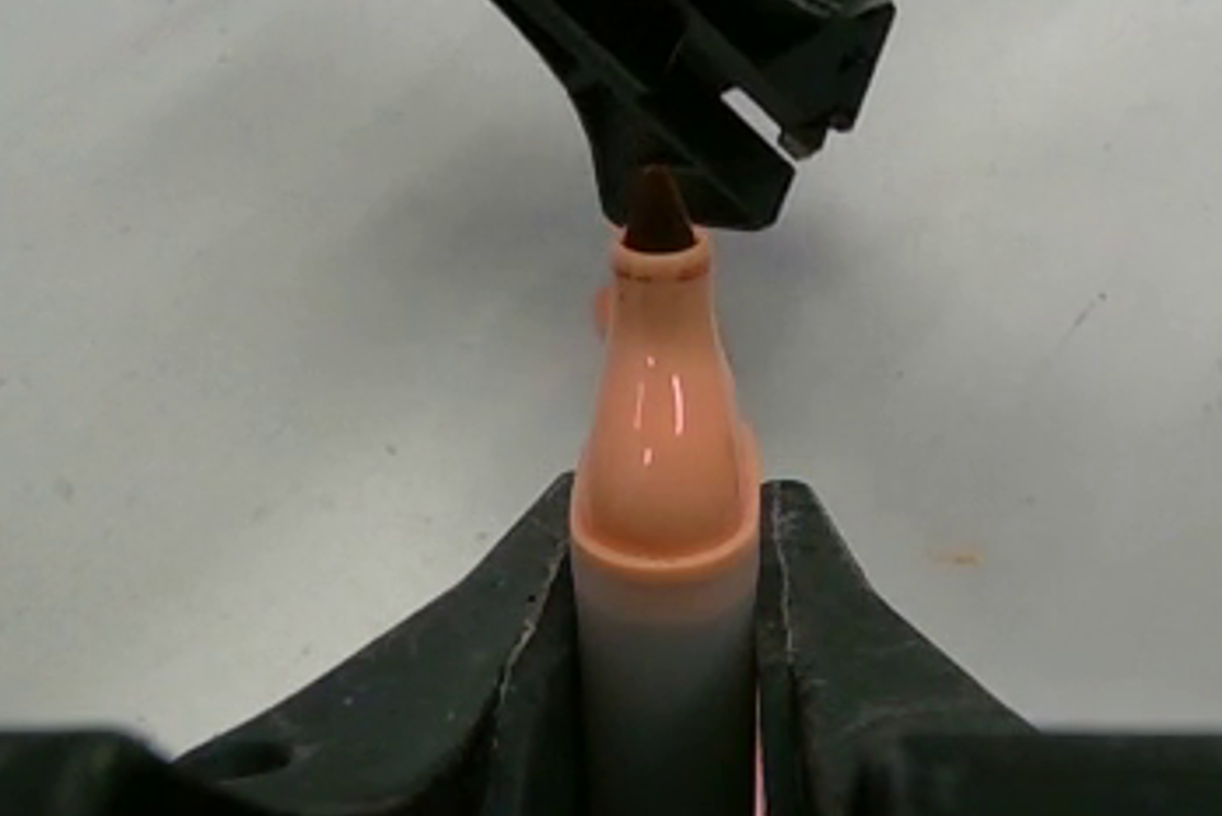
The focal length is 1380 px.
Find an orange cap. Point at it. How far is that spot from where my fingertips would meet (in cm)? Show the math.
Where the fingertips would meet: at (687, 511), depth ≈ 14.9 cm
Orange cap: at (667, 474), depth ≈ 9.8 cm
Ahead = object depth - fingertip depth = 9.8 - 14.9 = -5.1 cm
Right of the fingertips ≈ 0.0 cm
Down from the fingertips ≈ -0.8 cm
Total distance = √(ahead² + right² + down²) = √((-5.1)² + 0.0² + (-0.8)²) = 5.2 cm
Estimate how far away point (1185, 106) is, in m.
0.539
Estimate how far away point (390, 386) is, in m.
0.415
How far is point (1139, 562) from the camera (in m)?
0.423
